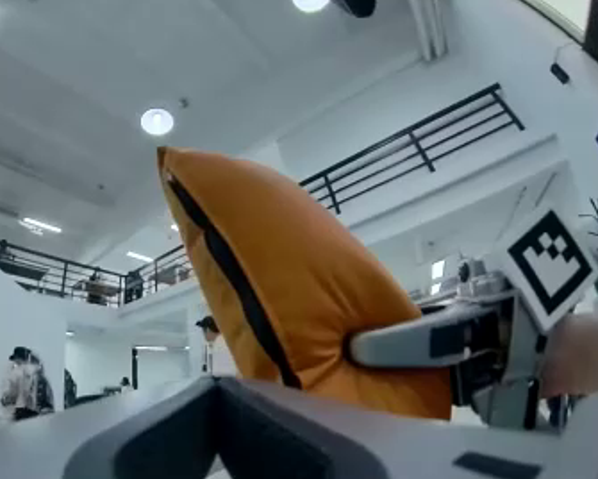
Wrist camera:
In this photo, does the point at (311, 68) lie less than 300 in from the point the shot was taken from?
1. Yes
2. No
1. Yes
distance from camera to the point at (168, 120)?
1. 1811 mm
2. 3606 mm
2. 3606 mm
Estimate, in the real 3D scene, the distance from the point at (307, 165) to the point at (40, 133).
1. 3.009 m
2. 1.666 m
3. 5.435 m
3. 5.435 m
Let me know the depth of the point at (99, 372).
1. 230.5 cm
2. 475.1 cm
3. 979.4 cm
2. 475.1 cm
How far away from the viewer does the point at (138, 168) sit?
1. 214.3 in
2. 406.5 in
1. 214.3 in
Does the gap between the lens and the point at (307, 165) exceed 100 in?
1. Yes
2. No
1. Yes
